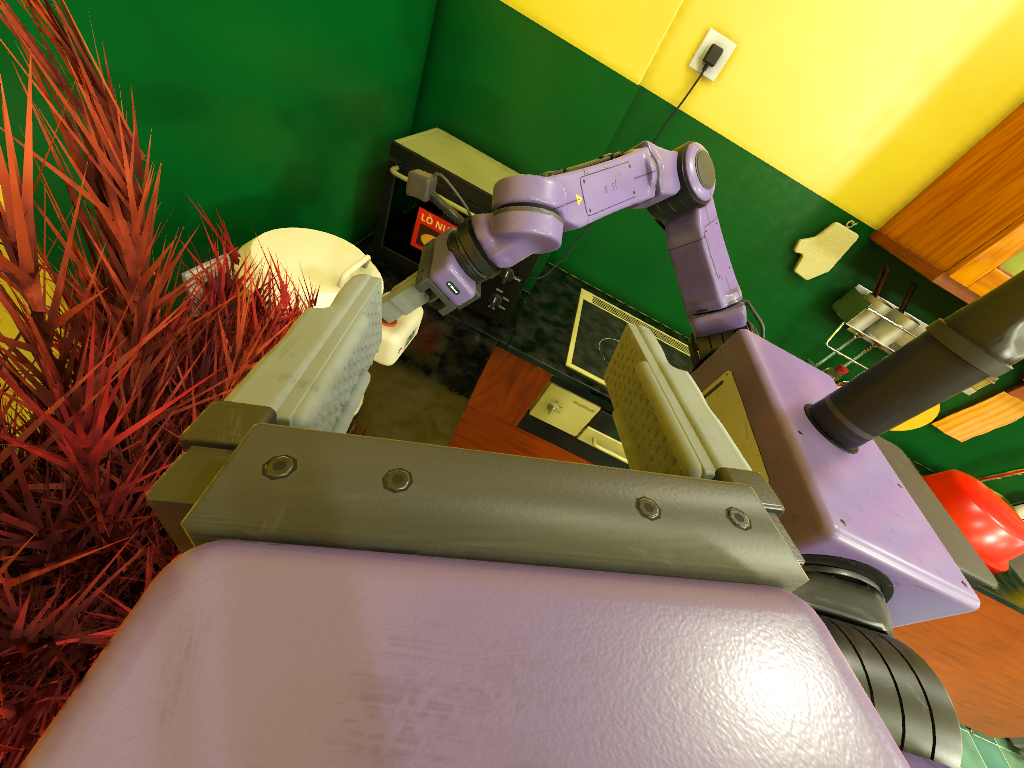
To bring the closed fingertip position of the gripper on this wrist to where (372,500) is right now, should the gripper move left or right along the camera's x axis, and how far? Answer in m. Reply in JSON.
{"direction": "left", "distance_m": 0.017}

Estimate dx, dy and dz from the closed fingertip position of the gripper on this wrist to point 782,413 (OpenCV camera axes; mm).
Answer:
(302, 54, 262)

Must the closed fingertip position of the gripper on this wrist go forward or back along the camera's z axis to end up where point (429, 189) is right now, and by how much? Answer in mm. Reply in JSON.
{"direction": "forward", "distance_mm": 234}

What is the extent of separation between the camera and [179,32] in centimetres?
40.8

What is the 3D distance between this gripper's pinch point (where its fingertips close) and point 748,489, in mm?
101

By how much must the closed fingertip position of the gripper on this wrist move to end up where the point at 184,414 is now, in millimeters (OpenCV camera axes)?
(-185, 39, 64)

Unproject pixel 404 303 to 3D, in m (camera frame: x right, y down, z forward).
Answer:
(-0.133, -0.099, 0.464)

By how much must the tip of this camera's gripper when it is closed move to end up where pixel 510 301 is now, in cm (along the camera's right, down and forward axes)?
(0.0, -19.4, 82.9)

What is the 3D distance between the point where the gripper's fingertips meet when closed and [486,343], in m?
0.833

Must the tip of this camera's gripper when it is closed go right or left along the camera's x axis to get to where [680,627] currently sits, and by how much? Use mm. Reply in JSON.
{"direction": "right", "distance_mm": 26}

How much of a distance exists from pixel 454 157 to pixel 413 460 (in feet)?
3.307

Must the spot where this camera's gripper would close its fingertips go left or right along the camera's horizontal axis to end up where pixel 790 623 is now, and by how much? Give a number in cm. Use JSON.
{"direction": "right", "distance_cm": 4.4}

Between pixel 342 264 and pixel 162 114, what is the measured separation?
0.790ft

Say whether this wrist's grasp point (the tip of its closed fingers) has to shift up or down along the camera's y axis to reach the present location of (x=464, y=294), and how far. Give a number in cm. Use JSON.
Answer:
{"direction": "up", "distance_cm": 7.9}

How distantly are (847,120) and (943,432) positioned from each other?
4.424 feet

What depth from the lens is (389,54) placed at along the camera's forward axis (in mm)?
776

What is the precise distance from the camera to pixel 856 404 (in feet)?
1.292

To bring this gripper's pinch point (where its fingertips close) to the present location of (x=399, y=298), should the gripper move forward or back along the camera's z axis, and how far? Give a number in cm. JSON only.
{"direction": "forward", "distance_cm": 30.6}

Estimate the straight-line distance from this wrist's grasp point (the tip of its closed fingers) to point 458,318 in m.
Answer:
0.873

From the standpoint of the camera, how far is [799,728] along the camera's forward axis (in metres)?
0.044
